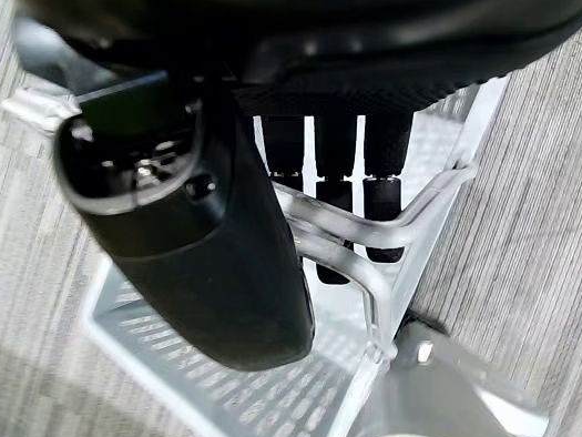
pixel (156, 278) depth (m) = 0.063
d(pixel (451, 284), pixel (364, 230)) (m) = 0.547
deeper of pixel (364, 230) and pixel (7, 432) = pixel (7, 432)
